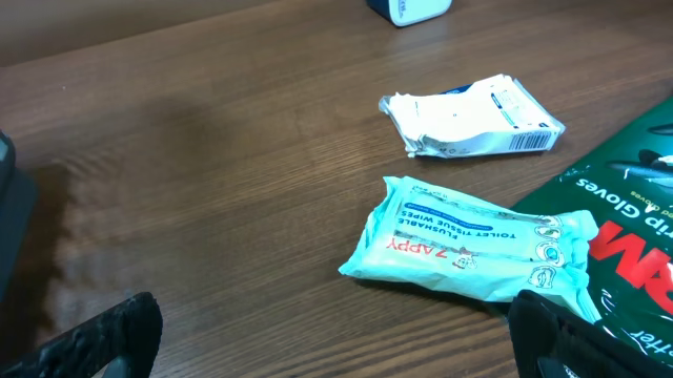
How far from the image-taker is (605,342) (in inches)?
2.63

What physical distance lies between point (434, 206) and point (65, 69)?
19.98 inches

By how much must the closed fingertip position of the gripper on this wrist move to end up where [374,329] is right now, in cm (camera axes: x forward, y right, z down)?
(9.5, 2.2, 4.4)

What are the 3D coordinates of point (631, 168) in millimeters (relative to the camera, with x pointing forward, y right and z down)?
(222, 193, -14)

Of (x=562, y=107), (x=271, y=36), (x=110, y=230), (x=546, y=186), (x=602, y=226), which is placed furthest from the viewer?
(x=271, y=36)

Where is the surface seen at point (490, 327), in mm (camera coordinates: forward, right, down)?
(184, 83, 75)

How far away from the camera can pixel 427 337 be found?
0.185 meters

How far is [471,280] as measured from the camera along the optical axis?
0.560 feet

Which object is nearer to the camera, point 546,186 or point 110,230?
point 546,186

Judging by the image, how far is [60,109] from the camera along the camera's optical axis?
0.380 m

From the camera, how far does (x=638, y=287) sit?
176 mm

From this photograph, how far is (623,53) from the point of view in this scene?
13.16 inches

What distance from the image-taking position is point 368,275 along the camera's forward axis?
0.627 ft

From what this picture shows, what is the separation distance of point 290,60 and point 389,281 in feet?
0.954

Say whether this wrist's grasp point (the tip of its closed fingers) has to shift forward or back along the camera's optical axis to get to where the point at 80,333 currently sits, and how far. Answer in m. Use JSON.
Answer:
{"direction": "back", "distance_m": 0.026}

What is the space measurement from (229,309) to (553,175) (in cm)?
24.0

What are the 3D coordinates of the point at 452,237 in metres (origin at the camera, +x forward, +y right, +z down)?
(0.182, 0.061, 0.026)

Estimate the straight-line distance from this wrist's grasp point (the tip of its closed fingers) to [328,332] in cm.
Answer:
10.7

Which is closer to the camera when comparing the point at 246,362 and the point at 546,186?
the point at 246,362

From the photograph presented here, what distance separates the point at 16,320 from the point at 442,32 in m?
0.463

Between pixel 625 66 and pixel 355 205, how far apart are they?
0.298 m

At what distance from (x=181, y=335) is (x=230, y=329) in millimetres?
30

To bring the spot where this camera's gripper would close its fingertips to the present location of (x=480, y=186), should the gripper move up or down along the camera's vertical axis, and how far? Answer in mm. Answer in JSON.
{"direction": "up", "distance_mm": 36}

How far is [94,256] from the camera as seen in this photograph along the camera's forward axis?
0.243 metres

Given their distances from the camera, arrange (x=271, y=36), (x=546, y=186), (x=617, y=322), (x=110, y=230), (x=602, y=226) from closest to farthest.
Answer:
(x=617, y=322)
(x=602, y=226)
(x=546, y=186)
(x=110, y=230)
(x=271, y=36)

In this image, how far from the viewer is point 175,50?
44.4 centimetres

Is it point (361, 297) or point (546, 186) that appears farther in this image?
point (546, 186)
